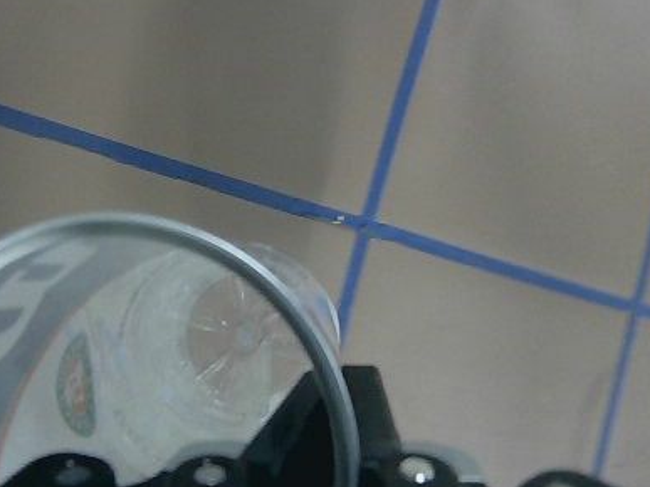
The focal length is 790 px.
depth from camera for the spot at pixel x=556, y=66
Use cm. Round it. That's 56 centimetres.
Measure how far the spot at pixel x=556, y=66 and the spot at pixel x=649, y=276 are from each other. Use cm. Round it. Straight line: 21 centimetres.
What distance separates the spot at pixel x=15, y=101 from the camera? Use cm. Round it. Roughly 36 centimetres from the viewpoint.
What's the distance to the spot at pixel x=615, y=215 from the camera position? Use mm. 626 millimetres or so.
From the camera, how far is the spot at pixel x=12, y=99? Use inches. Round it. That's 14 inches.
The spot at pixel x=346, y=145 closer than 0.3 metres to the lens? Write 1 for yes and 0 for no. 0
